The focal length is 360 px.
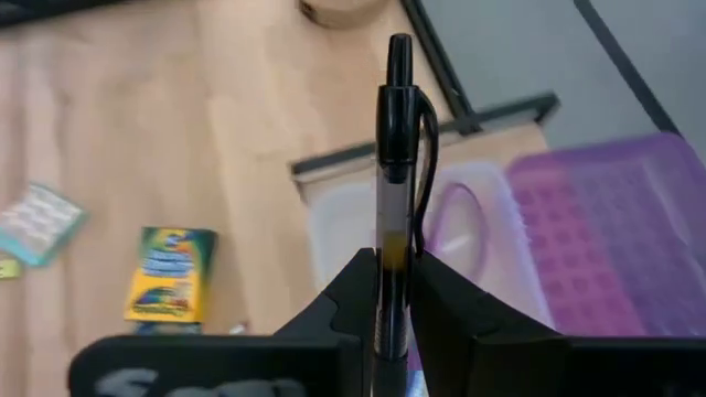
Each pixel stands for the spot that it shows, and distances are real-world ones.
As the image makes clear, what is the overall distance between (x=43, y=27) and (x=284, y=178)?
441 mm

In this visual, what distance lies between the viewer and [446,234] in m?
0.246

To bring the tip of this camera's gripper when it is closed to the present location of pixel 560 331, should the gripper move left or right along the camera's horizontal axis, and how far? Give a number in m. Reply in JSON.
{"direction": "right", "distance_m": 0.127}

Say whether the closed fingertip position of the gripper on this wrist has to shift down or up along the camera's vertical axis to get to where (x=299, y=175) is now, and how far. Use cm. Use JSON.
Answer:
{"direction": "up", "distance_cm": 3.6}

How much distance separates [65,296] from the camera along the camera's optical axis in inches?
15.52

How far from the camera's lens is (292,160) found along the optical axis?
0.442 metres

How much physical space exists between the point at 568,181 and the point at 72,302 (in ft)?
1.662

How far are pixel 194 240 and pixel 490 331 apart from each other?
37.9cm

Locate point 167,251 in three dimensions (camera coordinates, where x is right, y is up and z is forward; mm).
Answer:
(-200, -55, 379)

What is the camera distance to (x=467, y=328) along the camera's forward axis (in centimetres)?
6.0

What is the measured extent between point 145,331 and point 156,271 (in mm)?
66

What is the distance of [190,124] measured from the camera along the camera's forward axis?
46.1cm

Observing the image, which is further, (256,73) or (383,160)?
(256,73)

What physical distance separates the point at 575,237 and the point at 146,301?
39.7 centimetres

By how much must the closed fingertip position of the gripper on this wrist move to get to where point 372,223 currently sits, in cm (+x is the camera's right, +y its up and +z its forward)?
(0.2, 0.3, 14.3)

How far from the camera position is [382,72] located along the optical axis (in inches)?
18.91

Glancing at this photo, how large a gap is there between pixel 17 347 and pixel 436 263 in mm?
497

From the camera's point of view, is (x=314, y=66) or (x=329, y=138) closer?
(x=329, y=138)

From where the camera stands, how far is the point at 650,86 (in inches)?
57.16

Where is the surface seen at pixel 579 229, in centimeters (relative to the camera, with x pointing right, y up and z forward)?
(16.2, -2.1, 25.5)

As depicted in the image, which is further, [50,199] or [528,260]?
[50,199]

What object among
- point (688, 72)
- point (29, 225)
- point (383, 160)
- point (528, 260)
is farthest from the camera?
point (688, 72)

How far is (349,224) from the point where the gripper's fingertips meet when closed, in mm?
139

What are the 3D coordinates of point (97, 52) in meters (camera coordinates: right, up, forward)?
(-0.364, 0.211, 0.501)

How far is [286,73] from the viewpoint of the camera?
483mm

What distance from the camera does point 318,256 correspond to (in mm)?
228

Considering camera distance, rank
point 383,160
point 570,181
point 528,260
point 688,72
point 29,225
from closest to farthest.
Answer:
point 383,160
point 528,260
point 570,181
point 29,225
point 688,72
